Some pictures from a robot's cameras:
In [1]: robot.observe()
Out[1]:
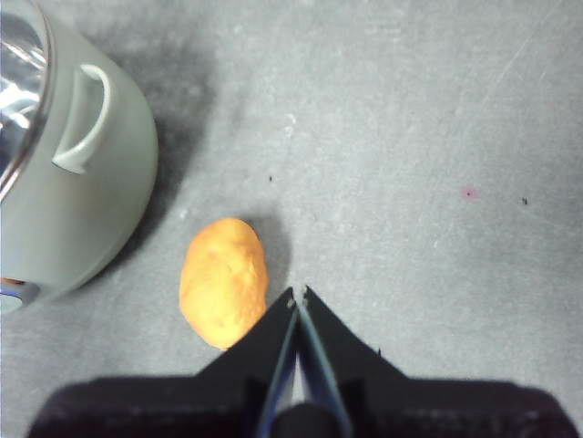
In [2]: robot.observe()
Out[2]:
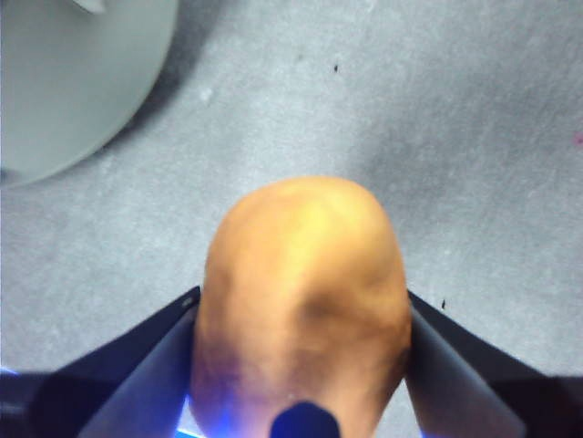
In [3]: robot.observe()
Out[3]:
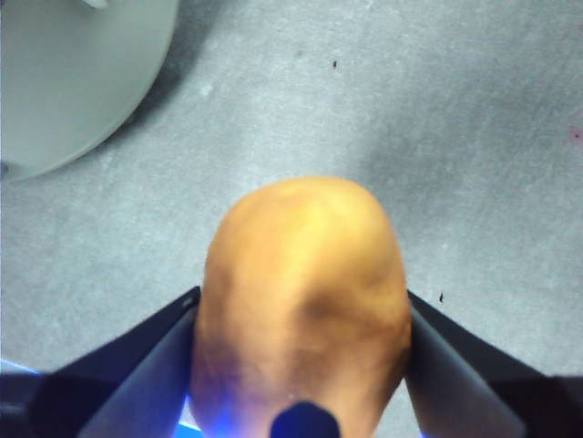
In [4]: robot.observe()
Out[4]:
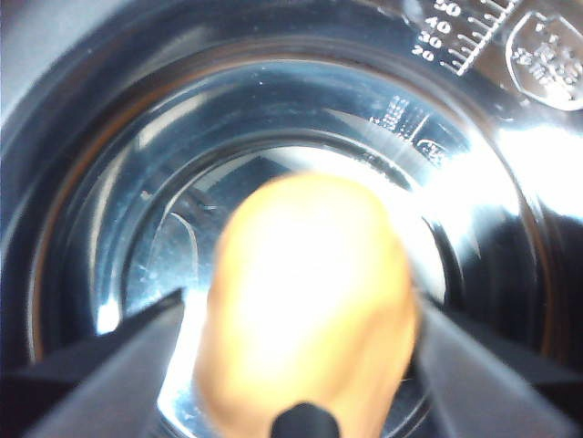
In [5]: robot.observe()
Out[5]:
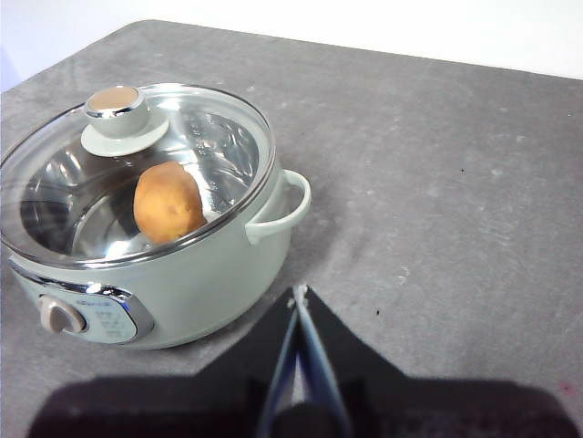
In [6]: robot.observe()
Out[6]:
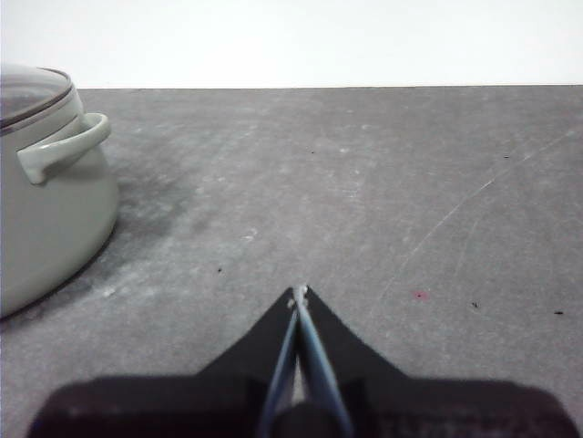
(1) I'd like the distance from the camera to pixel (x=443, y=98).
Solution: The depth at pixel (x=443, y=98) is 65.9 centimeters.
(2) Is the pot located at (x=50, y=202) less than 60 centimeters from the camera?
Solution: Yes.
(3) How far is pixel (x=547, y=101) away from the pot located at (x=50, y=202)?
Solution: The 3D distance between pixel (x=547, y=101) and the pot located at (x=50, y=202) comes to 64.6 centimeters.
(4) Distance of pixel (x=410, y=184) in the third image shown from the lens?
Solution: The z-distance from the camera to pixel (x=410, y=184) in the third image shown is 26.8 centimeters.
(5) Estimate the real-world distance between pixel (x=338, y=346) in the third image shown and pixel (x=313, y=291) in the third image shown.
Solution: A string stretched from pixel (x=338, y=346) in the third image shown to pixel (x=313, y=291) in the third image shown would measure 1.3 centimeters.
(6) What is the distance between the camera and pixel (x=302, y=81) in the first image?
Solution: Looking through the camera, pixel (x=302, y=81) in the first image is about 37.2 centimeters away.
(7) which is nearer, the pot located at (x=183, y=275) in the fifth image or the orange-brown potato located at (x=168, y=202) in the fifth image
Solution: Depth-wise, of the pot located at (x=183, y=275) in the fifth image and the orange-brown potato located at (x=168, y=202) in the fifth image, the nearer is the pot.
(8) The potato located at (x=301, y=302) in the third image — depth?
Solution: The camera sees the potato located at (x=301, y=302) in the third image at a depth of 8.5 centimeters.
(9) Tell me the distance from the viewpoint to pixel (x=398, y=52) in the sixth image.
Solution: Measured from the camera, pixel (x=398, y=52) in the sixth image is 70.4 centimeters away.
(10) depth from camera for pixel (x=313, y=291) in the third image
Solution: By my estimate, pixel (x=313, y=291) in the third image is 8.7 centimeters from the camera.
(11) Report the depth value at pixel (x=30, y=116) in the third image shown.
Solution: The estimated depth of pixel (x=30, y=116) in the third image shown from the camera is 19.4 centimeters.
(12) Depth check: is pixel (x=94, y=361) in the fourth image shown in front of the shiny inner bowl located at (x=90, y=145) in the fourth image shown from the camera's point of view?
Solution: Yes.
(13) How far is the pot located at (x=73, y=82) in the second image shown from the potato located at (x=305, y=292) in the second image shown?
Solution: The distance of the pot located at (x=73, y=82) in the second image shown from the potato located at (x=305, y=292) in the second image shown is about 17.0 centimeters.
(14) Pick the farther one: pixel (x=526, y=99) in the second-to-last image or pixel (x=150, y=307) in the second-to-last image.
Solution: Ranking pixel (x=526, y=99) in the second-to-last image and pixel (x=150, y=307) in the second-to-last image by depth, the farther comes out as pixel (x=526, y=99) in the second-to-last image.
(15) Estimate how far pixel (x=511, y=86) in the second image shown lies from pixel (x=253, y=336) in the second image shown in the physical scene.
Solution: As the crow flies, pixel (x=253, y=336) in the second image shown to pixel (x=511, y=86) in the second image shown is 25.1 centimeters.
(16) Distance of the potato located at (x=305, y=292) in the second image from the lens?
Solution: The z-distance from the camera to the potato located at (x=305, y=292) in the second image is 8.6 centimeters.
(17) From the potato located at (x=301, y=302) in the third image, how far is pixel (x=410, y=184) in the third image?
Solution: A string stretched from the potato located at (x=301, y=302) in the third image to pixel (x=410, y=184) in the third image would measure 20.0 centimeters.
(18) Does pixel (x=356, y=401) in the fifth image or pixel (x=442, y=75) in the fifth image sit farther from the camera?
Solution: Of pixel (x=356, y=401) in the fifth image and pixel (x=442, y=75) in the fifth image, the one with the larger depth is pixel (x=442, y=75) in the fifth image.
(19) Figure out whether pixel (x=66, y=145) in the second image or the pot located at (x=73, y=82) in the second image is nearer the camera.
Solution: Comparing how far the pot located at (x=73, y=82) in the second image and pixel (x=66, y=145) in the second image are from the camera, the nearer is the pot located at (x=73, y=82) in the second image.
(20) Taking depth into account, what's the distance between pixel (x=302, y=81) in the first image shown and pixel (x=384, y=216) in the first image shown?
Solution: The 3D distance between pixel (x=302, y=81) in the first image shown and pixel (x=384, y=216) in the first image shown comes to 14.8 centimeters.
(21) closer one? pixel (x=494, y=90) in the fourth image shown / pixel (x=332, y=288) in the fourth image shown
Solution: Of pixel (x=332, y=288) in the fourth image shown and pixel (x=494, y=90) in the fourth image shown, the one nearer the lens is pixel (x=332, y=288) in the fourth image shown.
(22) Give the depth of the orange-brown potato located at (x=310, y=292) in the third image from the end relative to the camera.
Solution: Looking through the camera, the orange-brown potato located at (x=310, y=292) in the third image from the end is about 9.6 centimeters away.
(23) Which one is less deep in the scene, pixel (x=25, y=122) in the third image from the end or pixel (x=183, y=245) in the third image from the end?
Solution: Between pixel (x=25, y=122) in the third image from the end and pixel (x=183, y=245) in the third image from the end, the lens is nearest to pixel (x=25, y=122) in the third image from the end.
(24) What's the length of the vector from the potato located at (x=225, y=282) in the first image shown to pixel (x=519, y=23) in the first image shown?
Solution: The 3D distance between the potato located at (x=225, y=282) in the first image shown and pixel (x=519, y=23) in the first image shown comes to 30.5 centimeters.
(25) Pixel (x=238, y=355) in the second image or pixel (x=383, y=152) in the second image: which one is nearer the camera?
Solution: For pixel (x=238, y=355) in the second image versus pixel (x=383, y=152) in the second image, closer to the camera is pixel (x=238, y=355) in the second image.
